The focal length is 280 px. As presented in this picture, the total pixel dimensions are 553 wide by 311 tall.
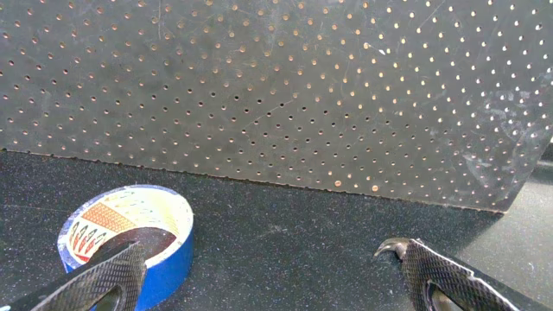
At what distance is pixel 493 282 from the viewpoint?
6.9 cm

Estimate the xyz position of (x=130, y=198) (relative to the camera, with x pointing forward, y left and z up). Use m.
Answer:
(0.242, 0.124, -0.034)

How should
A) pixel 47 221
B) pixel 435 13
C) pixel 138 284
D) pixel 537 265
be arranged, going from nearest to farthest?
pixel 138 284, pixel 47 221, pixel 435 13, pixel 537 265

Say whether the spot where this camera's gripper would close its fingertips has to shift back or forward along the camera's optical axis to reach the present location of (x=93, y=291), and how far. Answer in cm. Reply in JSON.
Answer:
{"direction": "back", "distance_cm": 3.0}

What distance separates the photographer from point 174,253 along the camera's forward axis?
198mm

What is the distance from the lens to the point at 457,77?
1.040ft

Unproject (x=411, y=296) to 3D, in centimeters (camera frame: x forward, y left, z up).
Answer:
(9.3, -4.5, -4.6)

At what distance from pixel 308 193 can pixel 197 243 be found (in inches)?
6.20

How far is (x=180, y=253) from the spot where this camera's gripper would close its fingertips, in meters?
0.132

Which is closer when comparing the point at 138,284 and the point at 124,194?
the point at 138,284

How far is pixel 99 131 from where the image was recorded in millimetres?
331

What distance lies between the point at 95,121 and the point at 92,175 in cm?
6.3

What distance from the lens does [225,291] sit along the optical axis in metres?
0.229

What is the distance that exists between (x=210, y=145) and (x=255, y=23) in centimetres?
14.7

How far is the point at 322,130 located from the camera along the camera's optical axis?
0.341m

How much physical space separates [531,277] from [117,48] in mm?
496

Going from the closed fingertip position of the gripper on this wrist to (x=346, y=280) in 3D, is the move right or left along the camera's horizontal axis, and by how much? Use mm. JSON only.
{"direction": "right", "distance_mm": 65}

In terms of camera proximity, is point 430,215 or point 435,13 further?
point 430,215

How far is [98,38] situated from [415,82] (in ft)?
1.125

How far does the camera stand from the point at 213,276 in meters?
0.239

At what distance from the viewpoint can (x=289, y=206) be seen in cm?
33.7

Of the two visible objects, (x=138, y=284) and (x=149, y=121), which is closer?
(x=138, y=284)

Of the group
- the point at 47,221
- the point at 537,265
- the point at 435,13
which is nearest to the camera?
the point at 47,221

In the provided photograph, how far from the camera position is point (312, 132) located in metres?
0.342

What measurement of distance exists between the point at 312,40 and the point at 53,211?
1.015 ft

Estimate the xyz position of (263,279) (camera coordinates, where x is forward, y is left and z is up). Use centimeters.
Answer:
(24.5, 1.0, -10.5)

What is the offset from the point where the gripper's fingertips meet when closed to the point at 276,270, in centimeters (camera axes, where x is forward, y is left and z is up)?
(15.5, -0.1, -7.1)
